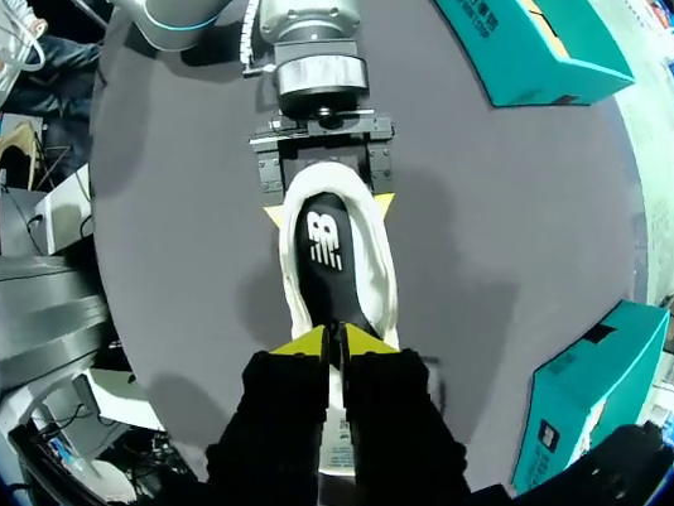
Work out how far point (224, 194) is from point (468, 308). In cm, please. My estimate is 32.5 centimetres.
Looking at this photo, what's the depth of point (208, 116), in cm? Around 27.9 centimetres.
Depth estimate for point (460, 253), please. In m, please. The depth is 0.294 metres.
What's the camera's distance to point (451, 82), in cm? The depth is 27.8 centimetres.
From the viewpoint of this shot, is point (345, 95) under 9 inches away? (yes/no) Yes.
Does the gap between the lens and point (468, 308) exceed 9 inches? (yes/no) Yes.
